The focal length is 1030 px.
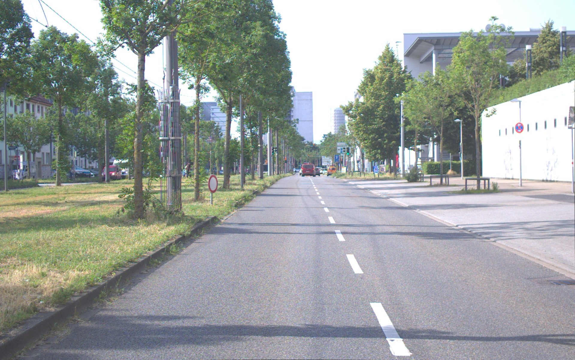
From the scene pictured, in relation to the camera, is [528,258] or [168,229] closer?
[528,258]

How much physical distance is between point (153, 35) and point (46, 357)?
15080 mm

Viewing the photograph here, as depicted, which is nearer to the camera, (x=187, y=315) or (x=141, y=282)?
(x=187, y=315)

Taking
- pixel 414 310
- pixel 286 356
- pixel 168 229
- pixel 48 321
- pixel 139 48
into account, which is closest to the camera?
pixel 286 356

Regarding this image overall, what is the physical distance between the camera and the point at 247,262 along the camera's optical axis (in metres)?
15.1

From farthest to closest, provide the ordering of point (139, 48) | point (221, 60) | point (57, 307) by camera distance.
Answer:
point (221, 60) > point (139, 48) > point (57, 307)

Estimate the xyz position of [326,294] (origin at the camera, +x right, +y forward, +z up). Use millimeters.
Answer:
(471, 11749, -1337)

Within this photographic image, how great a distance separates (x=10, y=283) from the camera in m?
10.6

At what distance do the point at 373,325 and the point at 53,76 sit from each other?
51798 mm

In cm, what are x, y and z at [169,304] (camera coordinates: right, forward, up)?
(-123, 1088, -135)

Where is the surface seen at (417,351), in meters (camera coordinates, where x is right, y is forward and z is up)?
(1.07, 8.33, -1.41)

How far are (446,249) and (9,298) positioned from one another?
9734mm

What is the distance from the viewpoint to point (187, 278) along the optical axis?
13.1m

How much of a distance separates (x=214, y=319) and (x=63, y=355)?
7.00 ft

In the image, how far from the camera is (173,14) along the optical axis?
21.6m

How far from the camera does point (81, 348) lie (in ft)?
27.3

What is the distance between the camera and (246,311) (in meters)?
10.3

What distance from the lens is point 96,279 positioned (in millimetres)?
11158

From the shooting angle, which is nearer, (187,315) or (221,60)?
(187,315)

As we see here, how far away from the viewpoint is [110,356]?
802 centimetres

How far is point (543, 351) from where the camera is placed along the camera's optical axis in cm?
840

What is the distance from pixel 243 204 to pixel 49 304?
23.3m

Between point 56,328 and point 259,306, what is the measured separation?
2.40 metres
